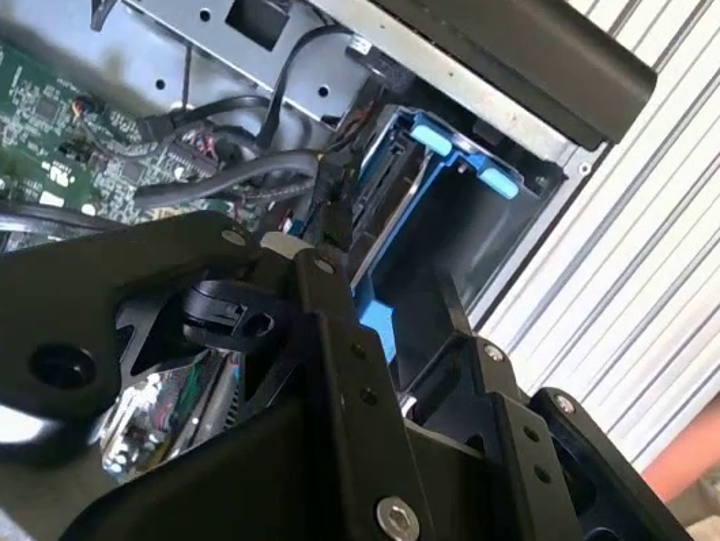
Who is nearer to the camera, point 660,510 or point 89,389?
point 89,389
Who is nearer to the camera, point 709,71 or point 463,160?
point 463,160
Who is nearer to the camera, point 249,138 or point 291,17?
point 291,17
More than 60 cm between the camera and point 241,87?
no
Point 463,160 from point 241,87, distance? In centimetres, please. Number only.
16.7
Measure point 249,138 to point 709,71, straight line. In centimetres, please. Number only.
30.2
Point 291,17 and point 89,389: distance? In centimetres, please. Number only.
21.9
